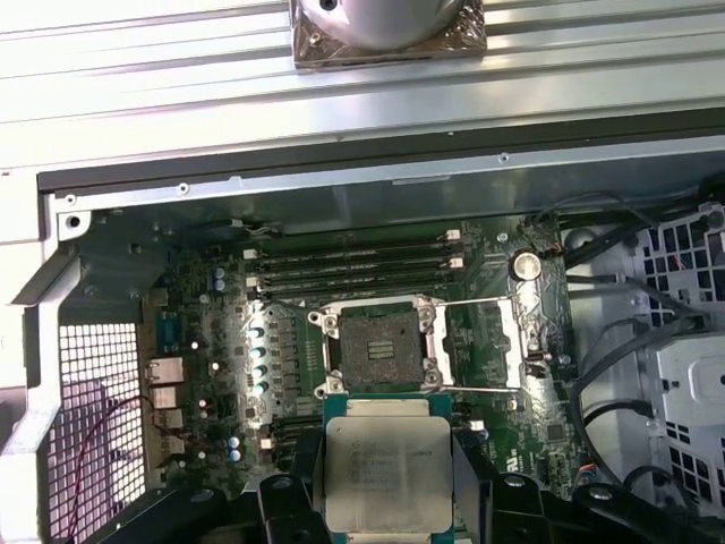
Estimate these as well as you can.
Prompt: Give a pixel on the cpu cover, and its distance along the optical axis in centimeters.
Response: (486, 340), 33.2 cm

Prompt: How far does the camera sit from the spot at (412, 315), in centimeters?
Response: 33.1

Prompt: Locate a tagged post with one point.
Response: not in this picture

